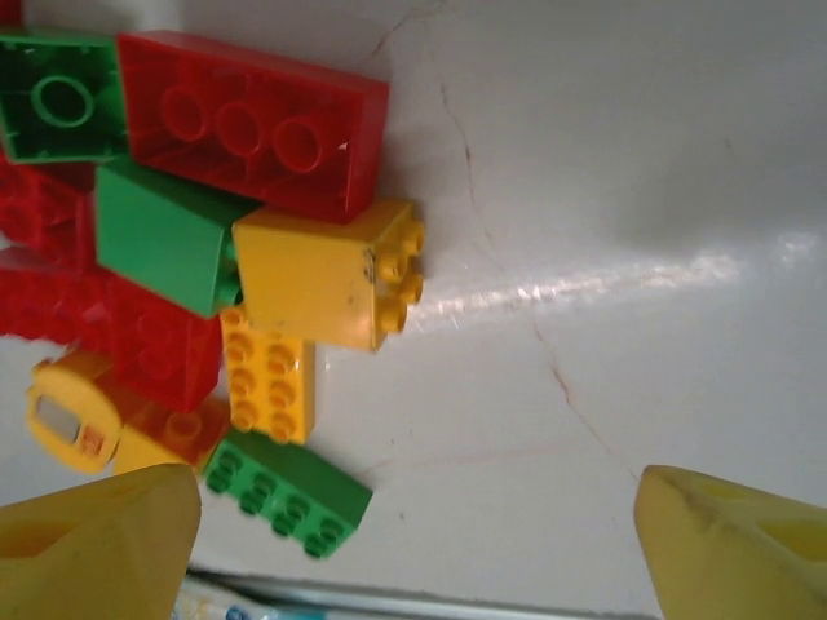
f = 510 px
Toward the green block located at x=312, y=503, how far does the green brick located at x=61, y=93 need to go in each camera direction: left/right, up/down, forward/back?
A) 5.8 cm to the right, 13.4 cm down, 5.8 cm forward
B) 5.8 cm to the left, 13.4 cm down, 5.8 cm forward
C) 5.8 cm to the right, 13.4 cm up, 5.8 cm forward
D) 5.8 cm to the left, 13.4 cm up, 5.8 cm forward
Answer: A) 5.8 cm to the right, 13.4 cm down, 5.8 cm forward
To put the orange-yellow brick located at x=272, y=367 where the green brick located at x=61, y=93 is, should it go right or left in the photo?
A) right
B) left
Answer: B) left
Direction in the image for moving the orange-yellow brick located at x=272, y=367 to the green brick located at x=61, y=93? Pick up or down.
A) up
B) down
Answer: A) up
